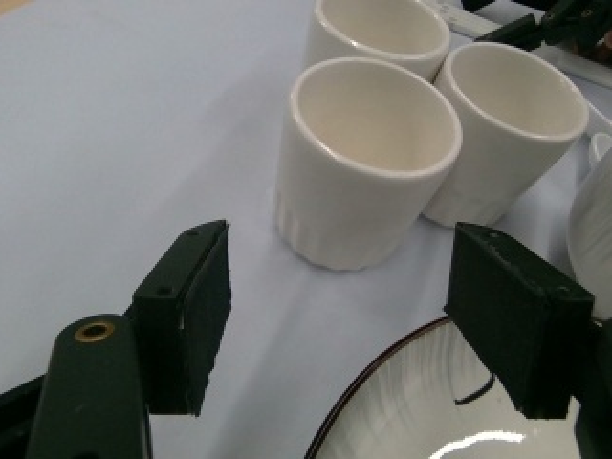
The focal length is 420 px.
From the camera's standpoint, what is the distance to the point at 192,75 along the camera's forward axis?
0.245 meters

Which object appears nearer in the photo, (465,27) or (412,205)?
(412,205)

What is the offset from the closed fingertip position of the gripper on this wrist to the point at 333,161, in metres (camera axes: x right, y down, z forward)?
(0.000, -0.029, 0.016)

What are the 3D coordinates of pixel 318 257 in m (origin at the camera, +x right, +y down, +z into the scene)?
(0.005, 0.012, 0.174)

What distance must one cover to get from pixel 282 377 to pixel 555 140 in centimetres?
13.5

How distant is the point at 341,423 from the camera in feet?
0.364

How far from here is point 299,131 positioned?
134mm

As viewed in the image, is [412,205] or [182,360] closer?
[182,360]

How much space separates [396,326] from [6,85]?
23.1 centimetres

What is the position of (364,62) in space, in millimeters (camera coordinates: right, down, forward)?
(22, -64, 160)

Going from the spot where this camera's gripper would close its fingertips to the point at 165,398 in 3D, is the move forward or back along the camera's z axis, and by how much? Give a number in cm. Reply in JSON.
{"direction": "back", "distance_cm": 4.1}

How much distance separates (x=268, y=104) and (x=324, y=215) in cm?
11.7

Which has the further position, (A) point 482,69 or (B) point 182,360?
(A) point 482,69

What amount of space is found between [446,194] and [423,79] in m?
0.054

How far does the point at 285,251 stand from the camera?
0.185 m

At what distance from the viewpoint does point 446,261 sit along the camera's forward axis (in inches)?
7.79

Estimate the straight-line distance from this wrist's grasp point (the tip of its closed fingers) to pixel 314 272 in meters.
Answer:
0.069

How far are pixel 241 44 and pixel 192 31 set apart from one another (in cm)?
3.4

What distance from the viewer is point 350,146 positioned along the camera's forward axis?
0.190 metres

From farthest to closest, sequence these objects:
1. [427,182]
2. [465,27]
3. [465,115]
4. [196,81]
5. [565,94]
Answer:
1. [465,27]
2. [196,81]
3. [565,94]
4. [465,115]
5. [427,182]

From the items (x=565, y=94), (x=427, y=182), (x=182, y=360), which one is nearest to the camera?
(x=182, y=360)

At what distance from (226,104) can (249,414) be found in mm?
165

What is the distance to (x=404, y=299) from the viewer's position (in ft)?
0.598

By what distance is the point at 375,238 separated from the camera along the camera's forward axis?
0.159 m

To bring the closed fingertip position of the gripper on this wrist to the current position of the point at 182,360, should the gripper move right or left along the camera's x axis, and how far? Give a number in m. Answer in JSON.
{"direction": "left", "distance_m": 0.030}

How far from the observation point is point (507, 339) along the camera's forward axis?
0.079m

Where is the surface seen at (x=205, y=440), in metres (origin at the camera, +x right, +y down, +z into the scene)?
(-0.033, 0.070, 0.138)
